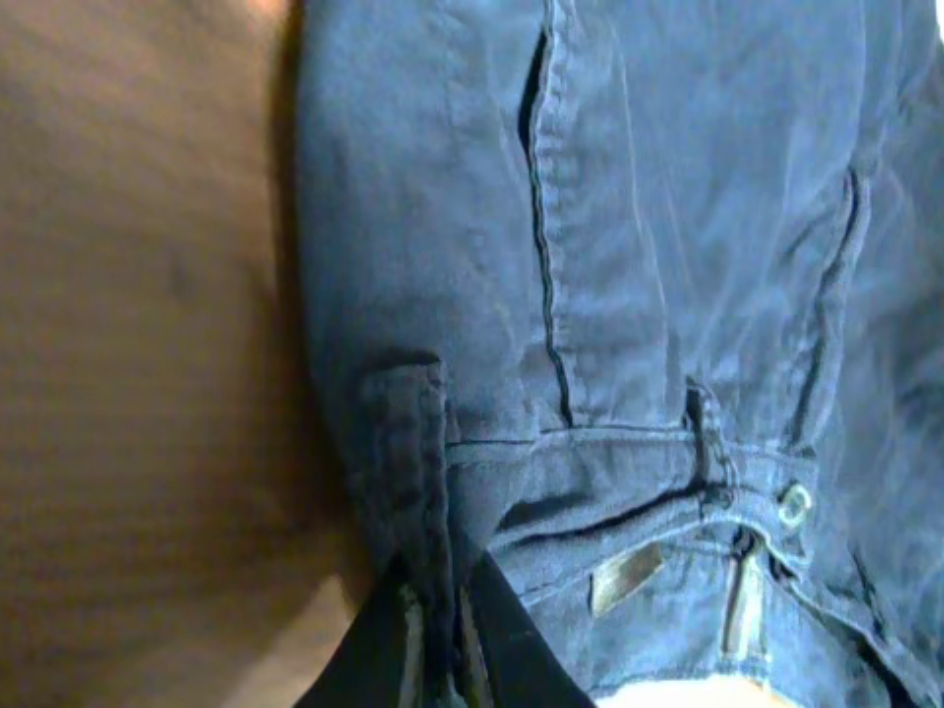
Along the gripper's pointing direction, the cloth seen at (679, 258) lies ahead of the fingertips by 11.0 centimetres.
The side offset from the fingertips to the cloth works out to 7.0 centimetres right.
According to the wrist camera, the cloth sits relative to the claw's center line at 1.5 centimetres up.
